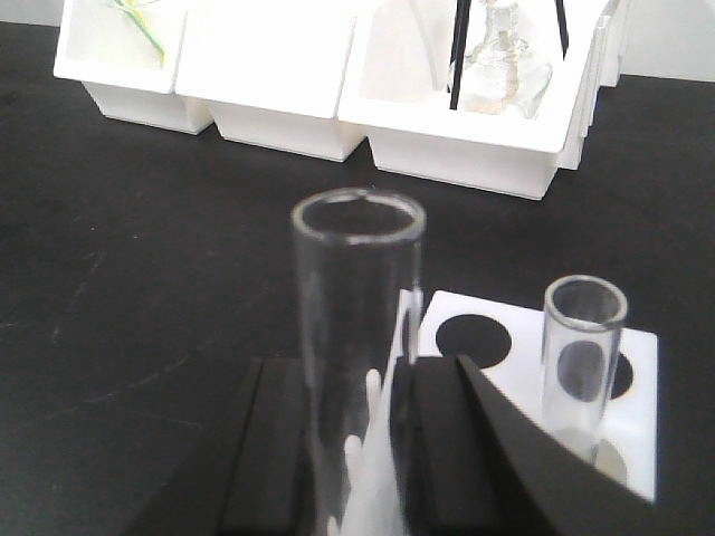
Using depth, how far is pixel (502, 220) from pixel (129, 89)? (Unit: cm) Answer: ~36.1 cm
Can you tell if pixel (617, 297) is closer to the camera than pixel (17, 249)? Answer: yes
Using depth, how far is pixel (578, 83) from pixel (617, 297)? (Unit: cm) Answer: ~22.1 cm
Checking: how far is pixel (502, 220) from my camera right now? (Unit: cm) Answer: ~36.9 cm
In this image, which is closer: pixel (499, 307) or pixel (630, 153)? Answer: pixel (499, 307)
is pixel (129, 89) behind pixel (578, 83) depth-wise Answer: yes
